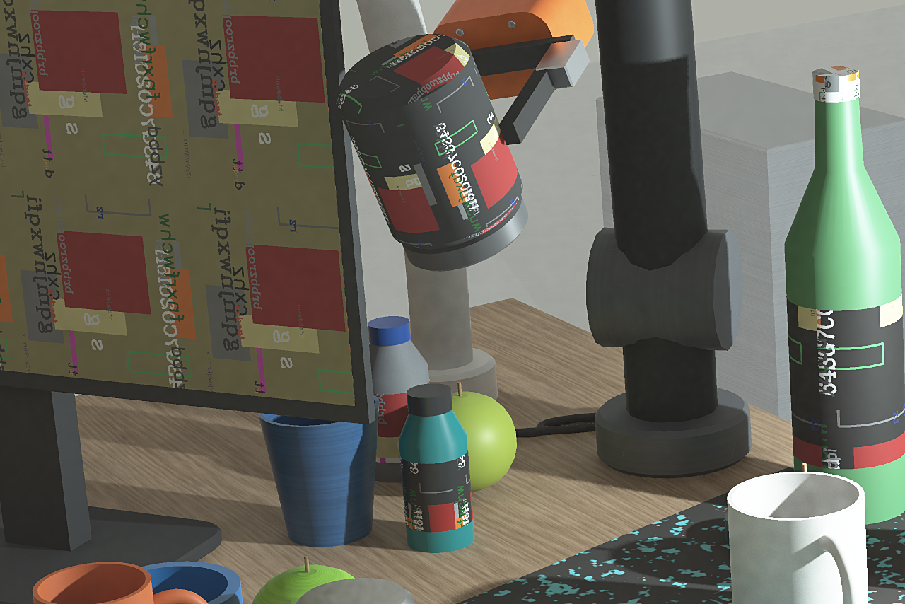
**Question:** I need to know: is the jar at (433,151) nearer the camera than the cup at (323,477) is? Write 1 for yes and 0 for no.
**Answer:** 1

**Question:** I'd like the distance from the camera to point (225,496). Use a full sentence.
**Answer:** The camera depth at point (225,496) is 205 cm.

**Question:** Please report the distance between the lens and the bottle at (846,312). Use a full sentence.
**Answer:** The estimated depth of the bottle at (846,312) from the camera is 186 cm.

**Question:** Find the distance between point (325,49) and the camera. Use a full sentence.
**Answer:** Seen from the camera, point (325,49) lies at a depth of 171 cm.

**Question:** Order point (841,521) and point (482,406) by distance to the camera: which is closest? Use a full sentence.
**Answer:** For point (841,521) versus point (482,406), closer to the camera is point (841,521).

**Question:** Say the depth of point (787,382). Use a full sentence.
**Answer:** From the lens, point (787,382) is about 401 cm away.

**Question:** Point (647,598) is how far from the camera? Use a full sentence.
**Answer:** Point (647,598) lies at roughly 181 cm from the camera.

